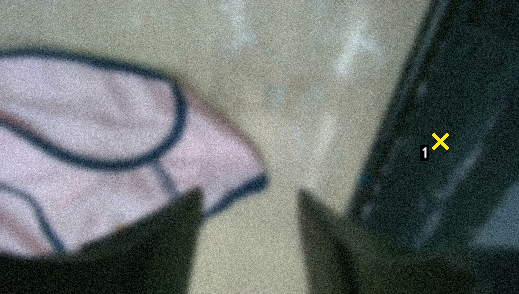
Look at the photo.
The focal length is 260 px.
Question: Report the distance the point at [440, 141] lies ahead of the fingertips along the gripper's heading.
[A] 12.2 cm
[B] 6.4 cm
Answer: B

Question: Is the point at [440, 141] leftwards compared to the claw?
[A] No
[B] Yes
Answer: A

